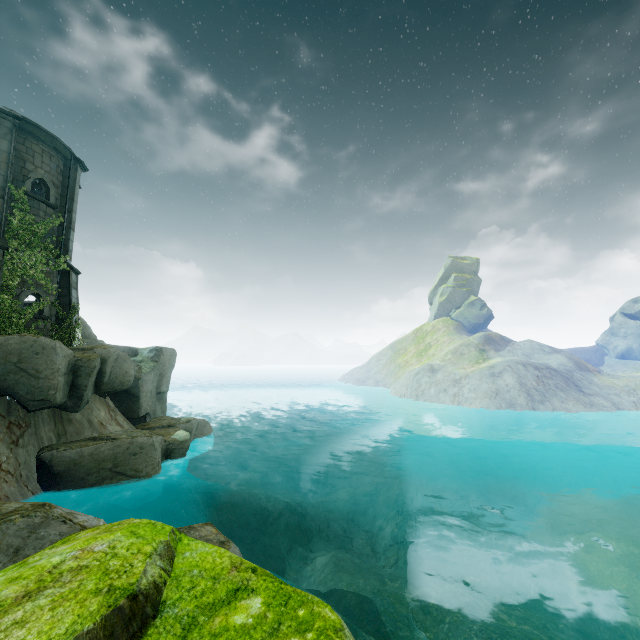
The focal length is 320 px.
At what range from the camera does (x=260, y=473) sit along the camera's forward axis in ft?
94.9

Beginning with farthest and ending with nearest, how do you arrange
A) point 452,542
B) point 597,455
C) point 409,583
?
1. point 597,455
2. point 452,542
3. point 409,583

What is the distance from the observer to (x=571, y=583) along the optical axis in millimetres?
16344

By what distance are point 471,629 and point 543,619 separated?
4.48 metres

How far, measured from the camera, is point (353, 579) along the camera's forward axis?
1609 cm

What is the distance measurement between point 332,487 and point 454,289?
4742 centimetres

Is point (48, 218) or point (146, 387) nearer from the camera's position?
point (48, 218)

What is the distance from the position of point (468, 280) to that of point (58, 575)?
2721 inches

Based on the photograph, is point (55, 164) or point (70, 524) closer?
point (70, 524)

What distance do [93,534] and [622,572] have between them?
24.4m

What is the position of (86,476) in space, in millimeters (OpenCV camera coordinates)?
(-8146, 5460, 11164)

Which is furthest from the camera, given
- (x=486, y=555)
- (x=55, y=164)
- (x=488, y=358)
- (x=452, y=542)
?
(x=488, y=358)

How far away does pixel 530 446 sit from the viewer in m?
24.3

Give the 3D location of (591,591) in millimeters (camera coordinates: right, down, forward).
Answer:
(13575, 13575, 16000)

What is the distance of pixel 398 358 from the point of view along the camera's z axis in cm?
5844

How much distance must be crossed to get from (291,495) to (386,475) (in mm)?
7985

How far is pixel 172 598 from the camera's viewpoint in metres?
2.27

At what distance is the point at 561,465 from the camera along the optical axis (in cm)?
2230

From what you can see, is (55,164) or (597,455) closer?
(55,164)

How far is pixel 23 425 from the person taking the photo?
37.4 feet

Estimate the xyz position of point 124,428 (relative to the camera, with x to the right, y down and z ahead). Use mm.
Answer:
(-9369, 5200, 15336)

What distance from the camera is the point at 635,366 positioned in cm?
4816

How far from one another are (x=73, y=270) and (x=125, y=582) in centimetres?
1769
